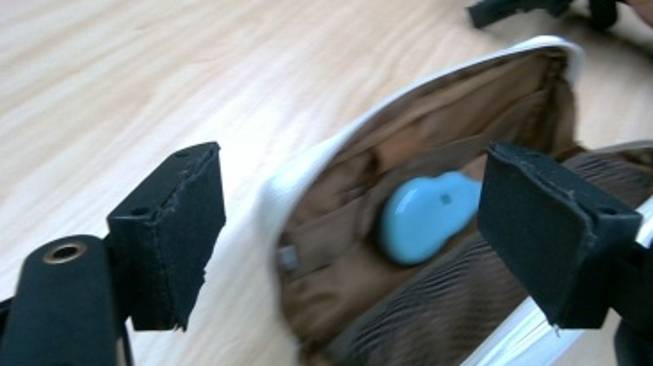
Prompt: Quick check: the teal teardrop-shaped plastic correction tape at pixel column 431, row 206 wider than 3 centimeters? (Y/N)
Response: Y

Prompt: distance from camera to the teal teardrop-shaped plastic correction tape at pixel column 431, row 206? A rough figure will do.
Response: The camera is 8 inches from the teal teardrop-shaped plastic correction tape at pixel column 431, row 206.

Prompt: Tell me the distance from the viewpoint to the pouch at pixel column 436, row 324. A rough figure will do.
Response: That's 6 inches.

